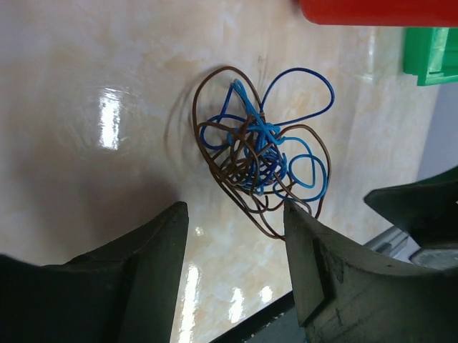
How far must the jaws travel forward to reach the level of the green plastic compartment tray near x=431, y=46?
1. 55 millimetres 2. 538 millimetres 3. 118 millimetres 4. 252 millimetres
4

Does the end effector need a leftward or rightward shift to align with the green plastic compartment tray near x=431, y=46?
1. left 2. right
2

